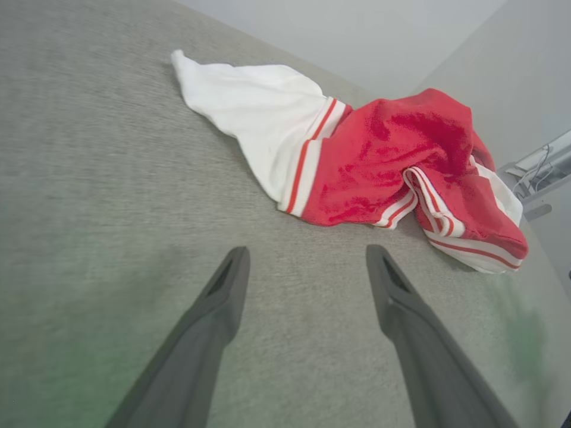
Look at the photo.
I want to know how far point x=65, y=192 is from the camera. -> 13.8 cm
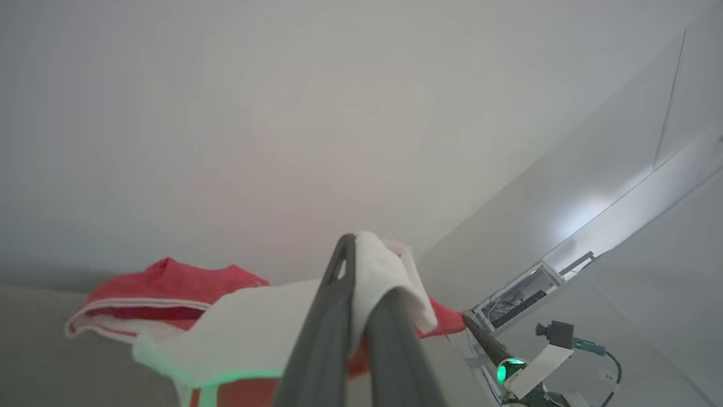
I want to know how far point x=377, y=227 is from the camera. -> 52.8 cm
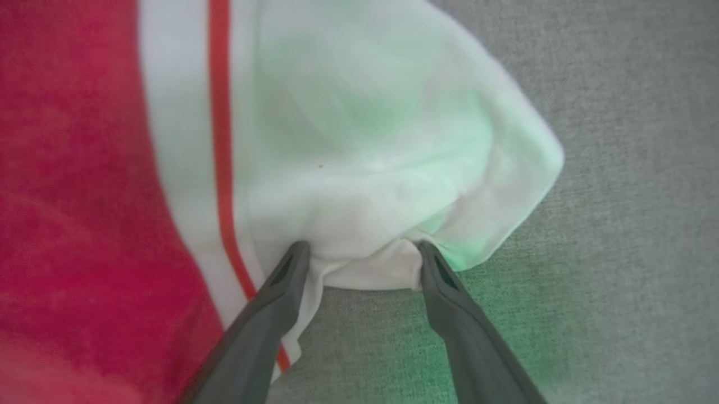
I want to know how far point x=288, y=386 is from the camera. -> 9.8 cm
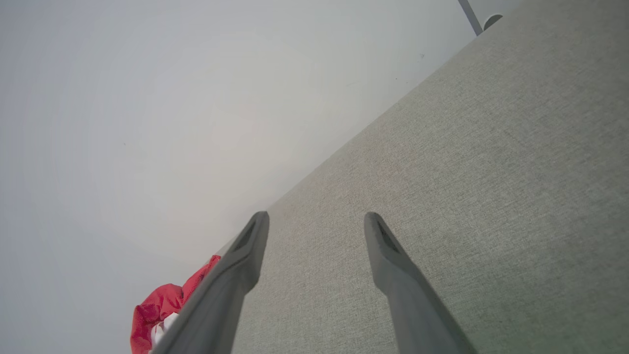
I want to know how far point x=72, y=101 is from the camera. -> 57.6 cm
